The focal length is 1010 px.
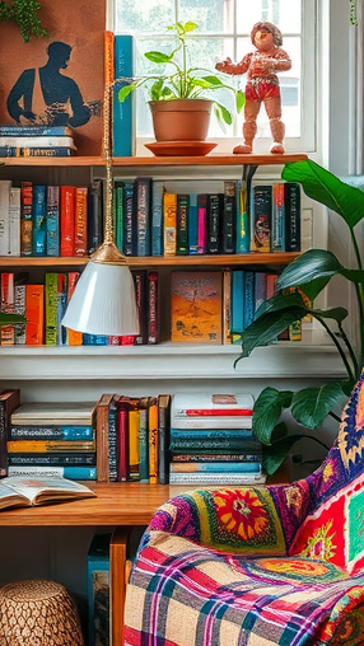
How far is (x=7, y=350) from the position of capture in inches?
117

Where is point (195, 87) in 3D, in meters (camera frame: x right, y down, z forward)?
(0.04, -0.72, 3.02)

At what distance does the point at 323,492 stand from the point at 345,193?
757 millimetres

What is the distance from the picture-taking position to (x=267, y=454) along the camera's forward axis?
2.76 m

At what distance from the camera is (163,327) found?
3.07 metres

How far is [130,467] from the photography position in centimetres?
283

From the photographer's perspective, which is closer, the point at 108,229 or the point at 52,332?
the point at 108,229

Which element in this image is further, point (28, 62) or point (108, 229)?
point (28, 62)

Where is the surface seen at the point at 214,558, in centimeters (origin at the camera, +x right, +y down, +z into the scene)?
(7, 52, 228)

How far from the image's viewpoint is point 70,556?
3.10 m

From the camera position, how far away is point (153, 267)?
10.1ft

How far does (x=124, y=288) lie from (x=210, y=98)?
1.06 m

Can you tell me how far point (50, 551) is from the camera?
3.08 meters

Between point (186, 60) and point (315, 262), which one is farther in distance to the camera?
point (186, 60)

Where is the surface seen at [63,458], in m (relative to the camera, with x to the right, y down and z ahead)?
(-0.33, 0.37, 2.84)

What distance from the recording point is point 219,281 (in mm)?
2987

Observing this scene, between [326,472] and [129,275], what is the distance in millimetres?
758

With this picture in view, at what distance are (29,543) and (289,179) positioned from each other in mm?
1369

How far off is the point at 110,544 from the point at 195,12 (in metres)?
1.62

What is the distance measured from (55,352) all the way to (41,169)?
1.82 feet

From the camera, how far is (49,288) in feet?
9.70
